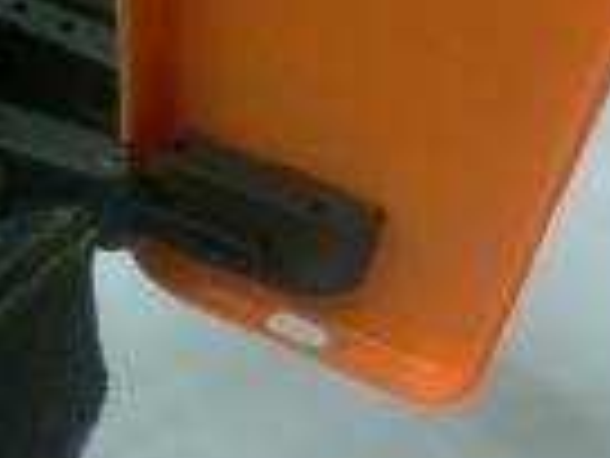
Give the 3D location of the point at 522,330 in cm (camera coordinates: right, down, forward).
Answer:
(7.7, 3.5, 33.7)

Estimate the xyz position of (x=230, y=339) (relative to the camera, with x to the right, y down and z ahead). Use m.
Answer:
(-0.028, 0.043, 0.393)

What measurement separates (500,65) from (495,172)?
0.02 m

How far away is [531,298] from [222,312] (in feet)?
0.60

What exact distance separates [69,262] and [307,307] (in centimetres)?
11.0

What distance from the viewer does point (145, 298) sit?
434 millimetres

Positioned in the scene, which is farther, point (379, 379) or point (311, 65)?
point (379, 379)

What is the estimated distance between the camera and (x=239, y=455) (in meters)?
0.34

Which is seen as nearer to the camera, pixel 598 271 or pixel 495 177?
pixel 495 177

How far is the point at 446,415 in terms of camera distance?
322 mm

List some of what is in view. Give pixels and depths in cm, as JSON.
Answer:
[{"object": "orange case", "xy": [401, 6], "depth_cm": 14.1}]

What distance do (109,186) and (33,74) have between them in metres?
0.04

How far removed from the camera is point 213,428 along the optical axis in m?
0.36

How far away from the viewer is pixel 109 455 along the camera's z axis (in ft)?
1.21

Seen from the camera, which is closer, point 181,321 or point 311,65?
point 311,65

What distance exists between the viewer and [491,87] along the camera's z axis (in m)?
0.14

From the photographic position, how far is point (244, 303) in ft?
0.63

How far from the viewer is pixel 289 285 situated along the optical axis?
180 mm
